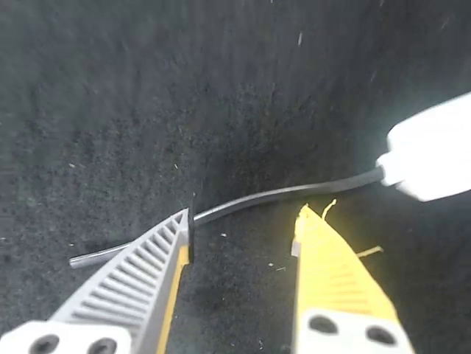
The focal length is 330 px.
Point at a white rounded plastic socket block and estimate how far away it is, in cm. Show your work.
Location: (427, 165)
Edge pixels: (423, 110), (423, 200)
Size in the image = 200 - 110 = 90 px
Actual size ≈ 3.3 cm
Distance from the camera = focal length * actual size / size in the image = 330 * 3.3 / 90 = 12.1 cm
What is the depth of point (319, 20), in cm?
12.6
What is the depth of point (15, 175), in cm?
13.4
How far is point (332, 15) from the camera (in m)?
0.126
